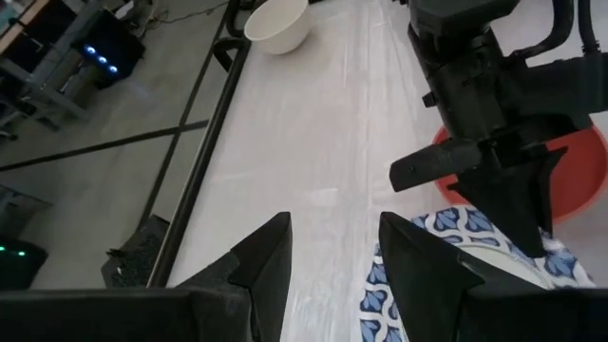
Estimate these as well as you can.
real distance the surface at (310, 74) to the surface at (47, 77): 330 centimeters
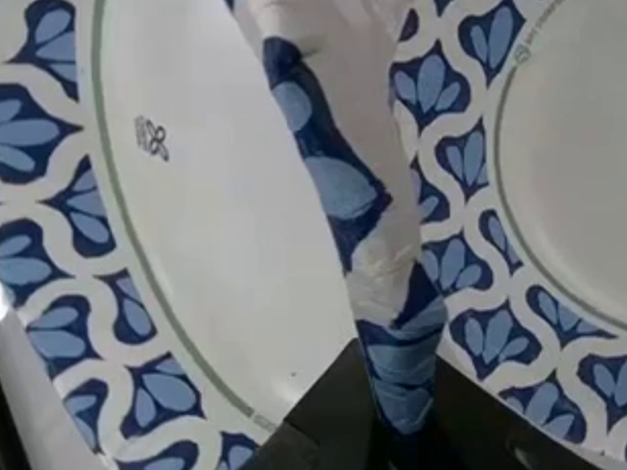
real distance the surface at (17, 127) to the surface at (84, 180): 2 centimeters
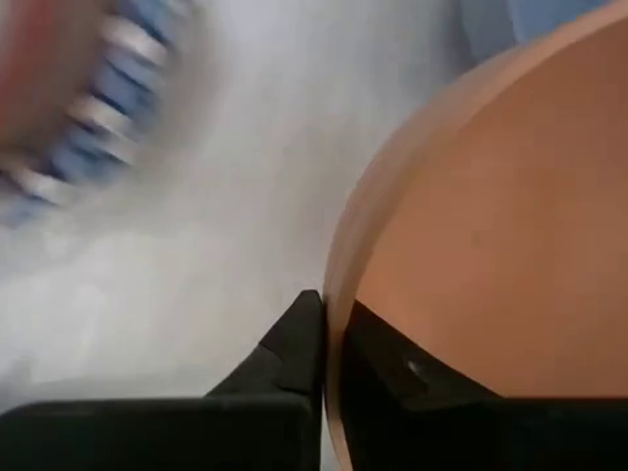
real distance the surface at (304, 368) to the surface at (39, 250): 16 centimeters
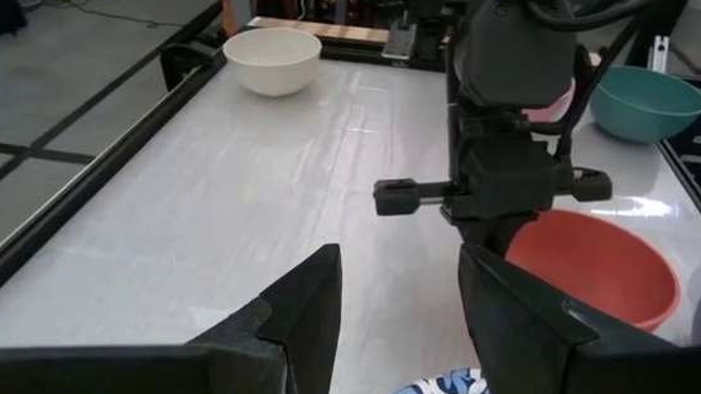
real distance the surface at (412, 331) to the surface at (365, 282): 7 centimeters
